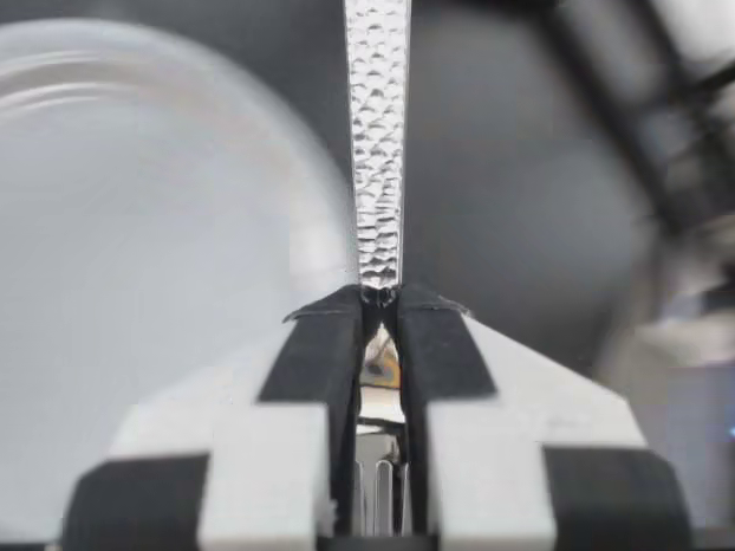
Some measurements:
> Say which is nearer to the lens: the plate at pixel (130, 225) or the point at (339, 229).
the plate at pixel (130, 225)
